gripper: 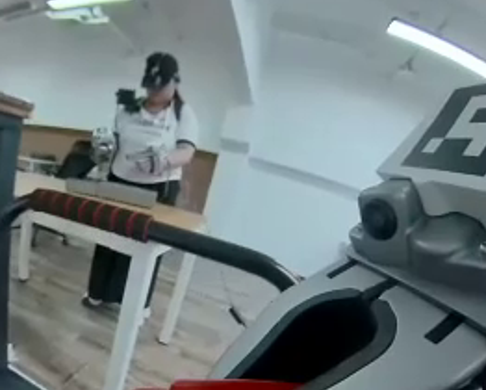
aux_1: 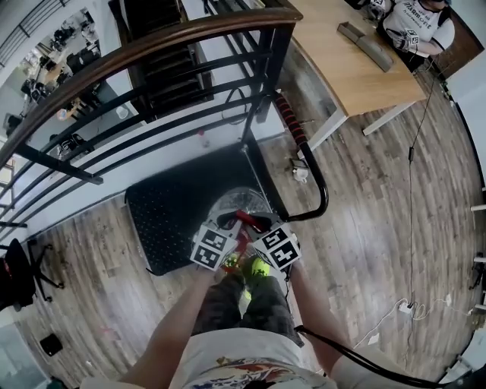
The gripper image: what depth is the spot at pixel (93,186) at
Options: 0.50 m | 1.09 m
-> 1.09 m
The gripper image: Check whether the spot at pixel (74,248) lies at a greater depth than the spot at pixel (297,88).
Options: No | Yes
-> No
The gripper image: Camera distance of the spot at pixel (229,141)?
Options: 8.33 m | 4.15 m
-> 4.15 m
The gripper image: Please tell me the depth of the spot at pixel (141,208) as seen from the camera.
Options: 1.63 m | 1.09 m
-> 1.09 m
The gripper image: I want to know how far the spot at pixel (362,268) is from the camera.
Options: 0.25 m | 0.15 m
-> 0.15 m
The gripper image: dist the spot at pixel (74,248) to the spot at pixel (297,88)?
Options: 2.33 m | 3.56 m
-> 3.56 m
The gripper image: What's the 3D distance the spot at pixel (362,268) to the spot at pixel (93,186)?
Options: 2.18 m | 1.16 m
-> 1.16 m
